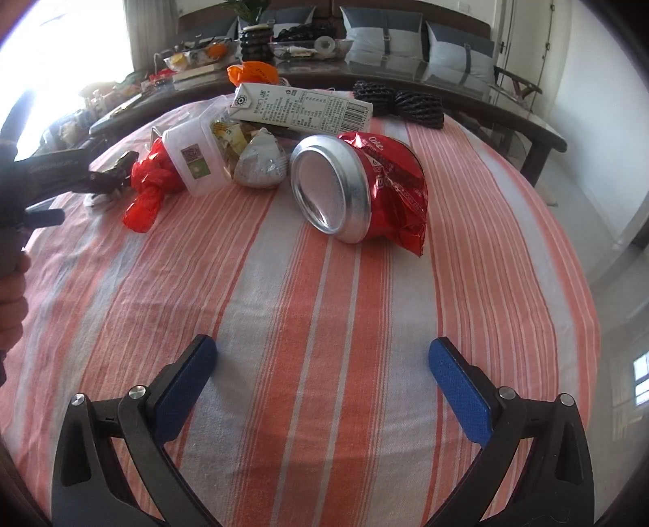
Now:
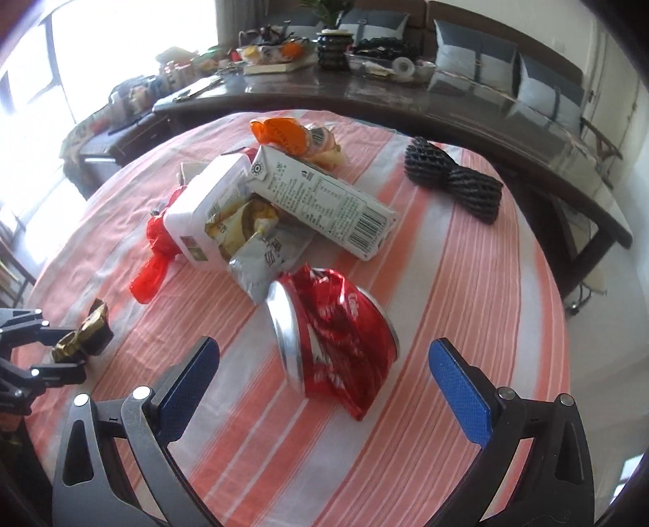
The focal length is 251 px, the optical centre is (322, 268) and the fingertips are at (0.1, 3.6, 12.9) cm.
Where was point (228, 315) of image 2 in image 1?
[241, 219]
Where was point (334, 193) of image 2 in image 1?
[319, 99]
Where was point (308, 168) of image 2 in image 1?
[291, 88]
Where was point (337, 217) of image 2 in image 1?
[326, 115]
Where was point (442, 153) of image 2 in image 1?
[384, 85]
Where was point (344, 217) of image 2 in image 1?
[332, 113]
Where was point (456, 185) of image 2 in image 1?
[403, 104]
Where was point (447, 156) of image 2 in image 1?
[388, 87]
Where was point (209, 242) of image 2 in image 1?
[213, 147]
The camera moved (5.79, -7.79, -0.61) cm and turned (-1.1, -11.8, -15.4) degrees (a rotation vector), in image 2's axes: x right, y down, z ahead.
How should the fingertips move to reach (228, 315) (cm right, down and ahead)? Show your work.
Same point in image 1: (241, 219)
Lens distortion: small
With the camera's turn undone = (241, 219) rotated by (1.1, 11.8, 15.4) degrees = (310, 204)
Shift in y = 204 - 315 = -111 px
Pixels from centre = 204 - 268 = -64 px
Depth = (focal length × move down - pixels from centre × move ahead) / shift = (251 × (-7.79) - (-64) × (-0.61)) / (-111) = (-1955.29 - 39.04) / (-111) = -1994.33 / (-111) = 18.0 cm
Right of the camera ≈ -7.1 cm
Down from the camera ≈ 3.6 cm
From the fingertips = (right, down, depth) - fingertips = (-7.1, 3.6, 18.0) - (0.1, 3.6, 12.9) = (-7.2, 0.0, 5.1) cm
Would the fingertips close on that exact spot? no
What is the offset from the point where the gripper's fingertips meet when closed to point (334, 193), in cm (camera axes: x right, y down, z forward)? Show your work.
Same point in image 1: (319, 99)
Lens distortion: too large to triangulate
Estimated depth ≈ 16.2 cm
Right of the camera ≈ 0.9 cm
Down from the camera ≈ -5.0 cm
From the fingertips = (right, down, depth) - fingertips = (0.9, -5.0, 16.2) - (0.1, 3.6, 12.9) = (0.8, -8.6, 3.3) cm
Would the fingertips close on that exact spot? no
